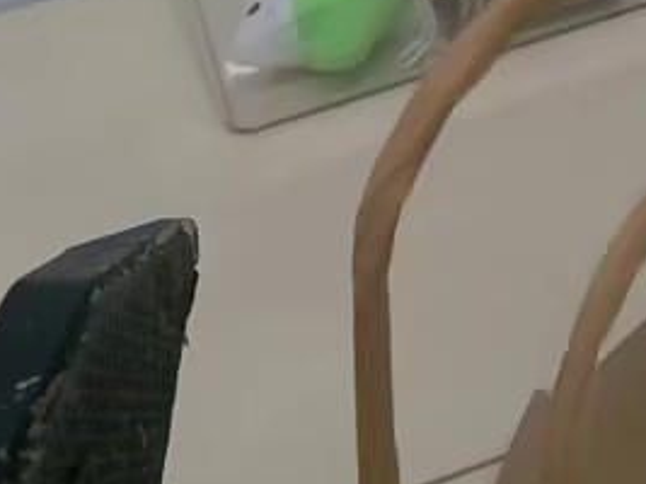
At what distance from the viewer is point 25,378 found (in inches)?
2.78

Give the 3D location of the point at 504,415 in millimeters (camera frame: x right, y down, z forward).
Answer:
(55, 52, 288)

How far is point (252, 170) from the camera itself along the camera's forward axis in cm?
41.0

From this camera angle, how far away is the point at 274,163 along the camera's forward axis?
410 mm

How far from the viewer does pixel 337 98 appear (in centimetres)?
43.1

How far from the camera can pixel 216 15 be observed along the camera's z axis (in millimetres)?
410

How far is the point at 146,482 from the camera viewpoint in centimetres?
8.9

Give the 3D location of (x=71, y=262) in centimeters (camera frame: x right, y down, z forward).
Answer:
(-2.2, 0.2, 8.9)

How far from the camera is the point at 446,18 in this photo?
42.6 centimetres

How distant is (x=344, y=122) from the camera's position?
1.387 feet

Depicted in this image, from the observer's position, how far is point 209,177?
1.350 ft

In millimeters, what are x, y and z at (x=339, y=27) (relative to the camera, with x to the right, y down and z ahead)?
(8, -94, 418)
